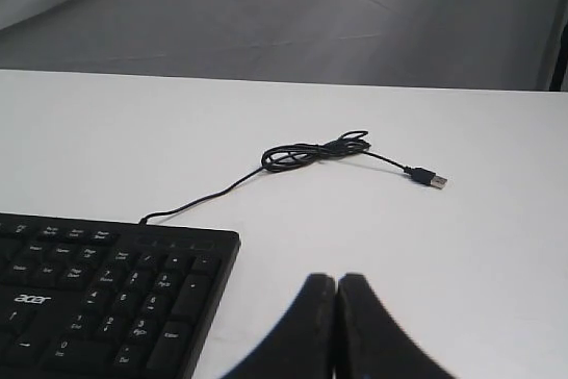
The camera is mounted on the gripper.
The keyboard seen at (x=106, y=303), left or right of the fingertips, and how much, in metres? No need to be exact.
Left 0.14m.

Report the distance the keyboard seen at (x=106, y=303) lies ahead of the fingertips along the gripper's heading. In metres, please. No need to be exact.
Around 0.18m.

